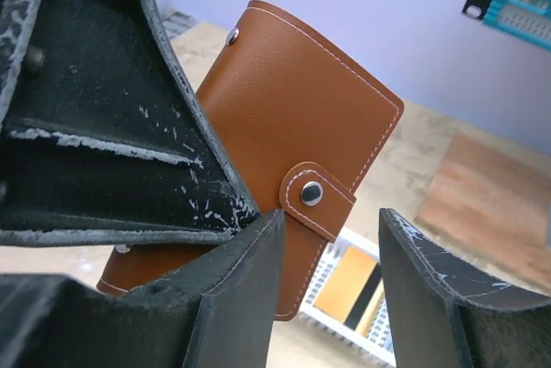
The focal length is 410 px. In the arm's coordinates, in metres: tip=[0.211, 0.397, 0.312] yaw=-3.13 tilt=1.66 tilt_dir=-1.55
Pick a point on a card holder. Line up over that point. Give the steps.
Card holder: at (301, 112)
Going straight down, the gripper lands at: (323, 238)
Error right in the image: about -0.015 m
Error up in the image: about 0.023 m
Image right, in the arm's axes = (cos(yaw), sin(yaw)) = (cos(-3.13), sin(-3.13)) = (-1.000, -0.012)
Image up, in the arm's axes = (-sin(yaw), cos(yaw)) = (0.012, -1.000)
Move = error right * image right + error up * image up = -0.015 * (-1.000, -0.012) + 0.023 * (0.012, -1.000) = (0.015, -0.023) m
New position = tip + move = (0.211, 0.397) + (0.015, -0.023) = (0.226, 0.374) m
Distance to move = sqrt(0.015^2 + (-0.023)^2) = 0.027 m
Lined up before moving (within 0.02 m)? 0.027 >= 0.02, so no
